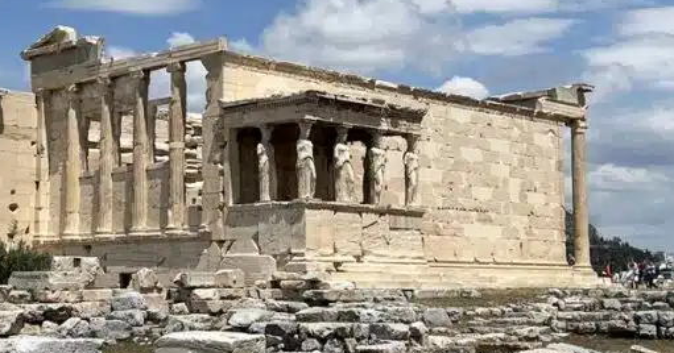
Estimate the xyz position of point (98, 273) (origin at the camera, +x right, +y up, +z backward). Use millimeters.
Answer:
(-5081, -2064, -24437)

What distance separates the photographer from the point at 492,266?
115 feet

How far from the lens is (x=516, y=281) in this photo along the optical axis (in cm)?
3417

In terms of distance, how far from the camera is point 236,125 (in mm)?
29494

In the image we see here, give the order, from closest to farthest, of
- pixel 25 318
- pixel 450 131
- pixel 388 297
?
pixel 25 318 < pixel 388 297 < pixel 450 131

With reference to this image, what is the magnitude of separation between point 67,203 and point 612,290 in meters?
15.8

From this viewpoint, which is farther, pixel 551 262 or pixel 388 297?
pixel 551 262

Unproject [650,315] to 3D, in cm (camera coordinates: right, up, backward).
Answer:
(522, -232, -1918)

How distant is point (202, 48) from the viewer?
3026cm

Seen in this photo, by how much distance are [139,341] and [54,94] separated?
18616 millimetres

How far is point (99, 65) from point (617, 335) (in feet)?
61.7

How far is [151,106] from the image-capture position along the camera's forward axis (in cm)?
3251

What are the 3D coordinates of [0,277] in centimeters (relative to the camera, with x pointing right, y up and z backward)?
(-888, -266, -3029)

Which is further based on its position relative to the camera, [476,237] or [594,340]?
[476,237]

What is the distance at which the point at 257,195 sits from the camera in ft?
101

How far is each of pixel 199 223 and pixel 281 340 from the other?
15.4m

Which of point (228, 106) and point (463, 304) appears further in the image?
point (228, 106)

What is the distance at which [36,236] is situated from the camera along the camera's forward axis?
3388cm

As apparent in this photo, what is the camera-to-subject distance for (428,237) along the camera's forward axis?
3395cm

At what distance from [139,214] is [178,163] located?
1.91 meters

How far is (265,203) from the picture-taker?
28168 mm

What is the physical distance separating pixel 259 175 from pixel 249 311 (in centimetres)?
1203

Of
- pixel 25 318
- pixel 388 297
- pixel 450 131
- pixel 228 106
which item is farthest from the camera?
pixel 450 131
